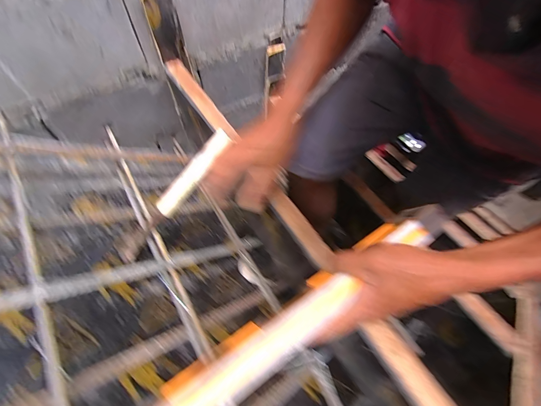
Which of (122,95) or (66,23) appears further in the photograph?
(122,95)

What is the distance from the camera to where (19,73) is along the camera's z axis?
0.54 metres

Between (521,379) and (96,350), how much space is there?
0.75 m

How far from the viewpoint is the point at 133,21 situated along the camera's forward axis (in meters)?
0.59

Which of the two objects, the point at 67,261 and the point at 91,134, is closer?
the point at 67,261

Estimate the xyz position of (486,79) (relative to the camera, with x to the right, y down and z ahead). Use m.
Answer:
(0.194, -0.111, 0.239)

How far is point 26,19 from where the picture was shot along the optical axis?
0.49 meters

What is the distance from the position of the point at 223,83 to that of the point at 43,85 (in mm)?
434

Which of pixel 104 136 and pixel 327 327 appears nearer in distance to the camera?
pixel 327 327

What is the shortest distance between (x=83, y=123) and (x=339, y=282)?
0.74m

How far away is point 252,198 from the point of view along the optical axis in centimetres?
37.2

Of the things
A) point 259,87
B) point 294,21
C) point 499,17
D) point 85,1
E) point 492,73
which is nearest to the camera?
point 499,17

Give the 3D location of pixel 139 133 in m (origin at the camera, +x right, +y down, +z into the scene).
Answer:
(-0.395, -0.208, 0.800)

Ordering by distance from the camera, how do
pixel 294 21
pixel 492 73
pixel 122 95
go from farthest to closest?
1. pixel 294 21
2. pixel 122 95
3. pixel 492 73

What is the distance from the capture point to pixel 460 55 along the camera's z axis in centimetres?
24.5

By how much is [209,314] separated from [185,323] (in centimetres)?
6.0

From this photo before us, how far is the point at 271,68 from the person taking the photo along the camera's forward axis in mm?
854

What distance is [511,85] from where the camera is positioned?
219 millimetres

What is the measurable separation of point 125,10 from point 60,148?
1.075ft

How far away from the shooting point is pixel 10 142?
533 mm

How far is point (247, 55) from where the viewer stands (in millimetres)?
789

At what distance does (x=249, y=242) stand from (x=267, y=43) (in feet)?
1.94

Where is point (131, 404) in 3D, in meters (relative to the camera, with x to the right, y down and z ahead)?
(-0.232, 0.336, 0.443)
